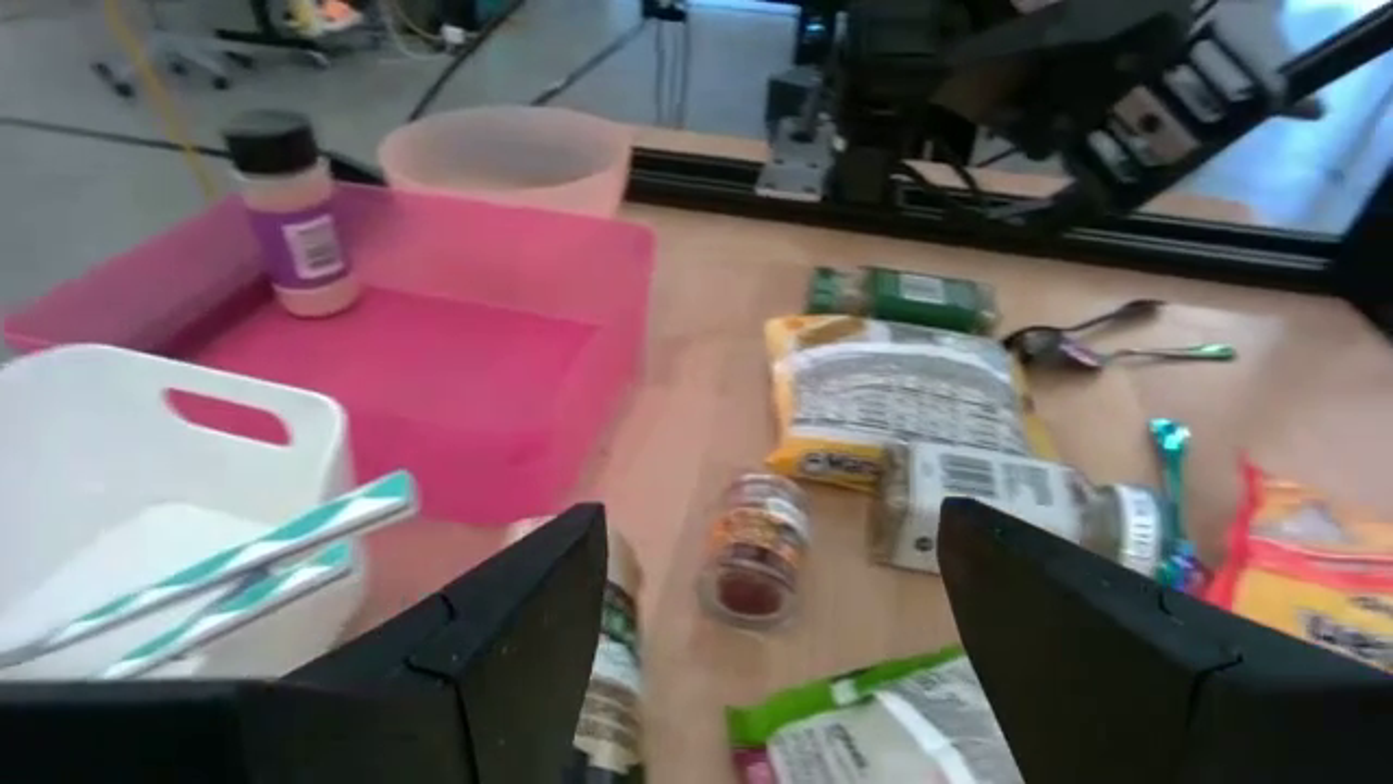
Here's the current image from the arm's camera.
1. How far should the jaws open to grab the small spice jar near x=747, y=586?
~0.035 metres
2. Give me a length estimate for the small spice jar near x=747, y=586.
~0.061 metres
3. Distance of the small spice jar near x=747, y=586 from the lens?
~0.267 metres
